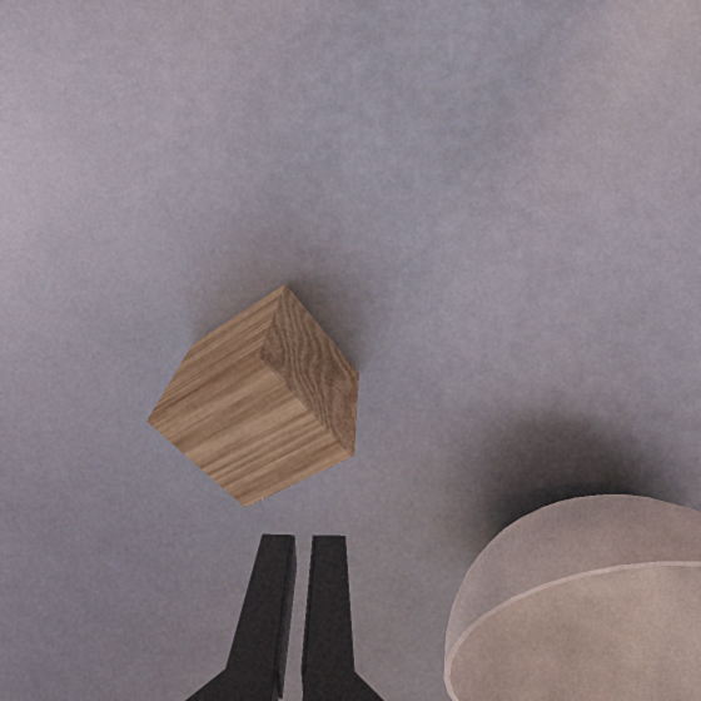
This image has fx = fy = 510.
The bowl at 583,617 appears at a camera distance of 31.9cm.
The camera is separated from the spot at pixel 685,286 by 21.1cm.
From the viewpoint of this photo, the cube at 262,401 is 18.2cm away.
